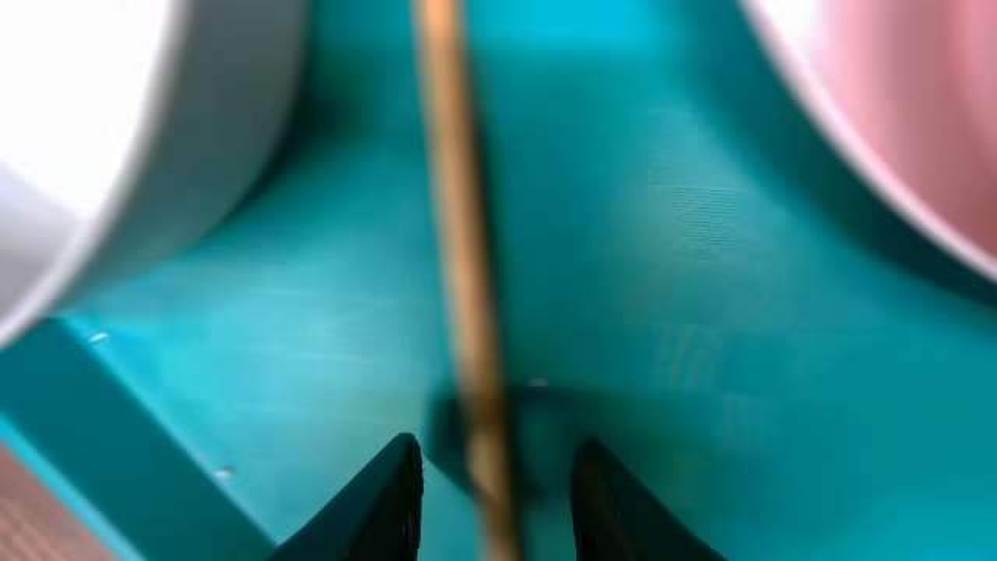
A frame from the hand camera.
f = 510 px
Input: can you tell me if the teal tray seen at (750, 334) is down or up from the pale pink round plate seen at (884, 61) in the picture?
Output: down
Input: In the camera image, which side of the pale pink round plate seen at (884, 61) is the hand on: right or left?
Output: left
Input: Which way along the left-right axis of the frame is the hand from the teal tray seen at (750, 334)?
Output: left
